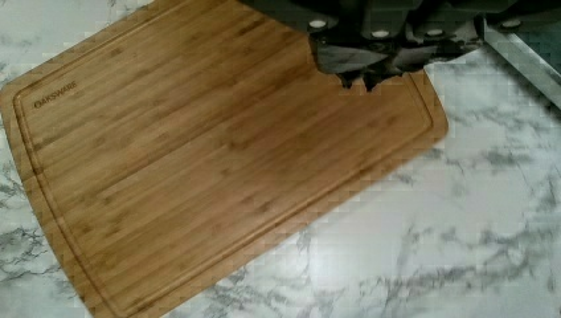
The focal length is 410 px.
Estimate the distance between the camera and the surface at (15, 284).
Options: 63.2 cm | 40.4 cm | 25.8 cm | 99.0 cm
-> 40.4 cm
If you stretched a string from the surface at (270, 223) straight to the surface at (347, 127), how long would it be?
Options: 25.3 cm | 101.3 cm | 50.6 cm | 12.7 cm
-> 12.7 cm
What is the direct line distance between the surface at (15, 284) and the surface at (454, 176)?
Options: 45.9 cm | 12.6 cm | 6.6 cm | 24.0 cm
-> 45.9 cm
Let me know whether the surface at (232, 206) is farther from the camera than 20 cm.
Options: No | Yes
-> Yes
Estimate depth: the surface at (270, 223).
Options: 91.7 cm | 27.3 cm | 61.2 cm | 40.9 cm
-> 40.9 cm
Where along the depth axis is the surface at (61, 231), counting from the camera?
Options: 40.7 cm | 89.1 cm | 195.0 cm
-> 40.7 cm
